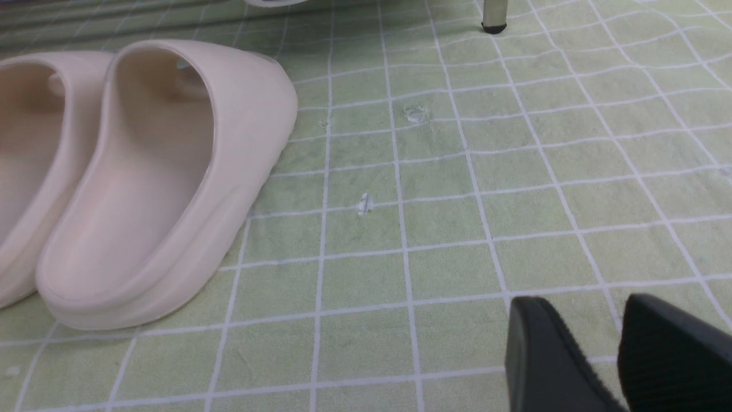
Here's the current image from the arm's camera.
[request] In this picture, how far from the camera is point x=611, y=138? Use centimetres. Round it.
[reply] 36 centimetres
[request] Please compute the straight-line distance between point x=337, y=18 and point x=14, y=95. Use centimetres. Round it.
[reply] 33 centimetres
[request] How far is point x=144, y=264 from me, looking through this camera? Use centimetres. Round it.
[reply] 27 centimetres
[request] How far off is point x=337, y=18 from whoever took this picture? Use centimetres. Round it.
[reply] 58 centimetres
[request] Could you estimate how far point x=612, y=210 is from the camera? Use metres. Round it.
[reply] 0.31 metres
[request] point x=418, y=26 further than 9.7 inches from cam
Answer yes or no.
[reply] yes
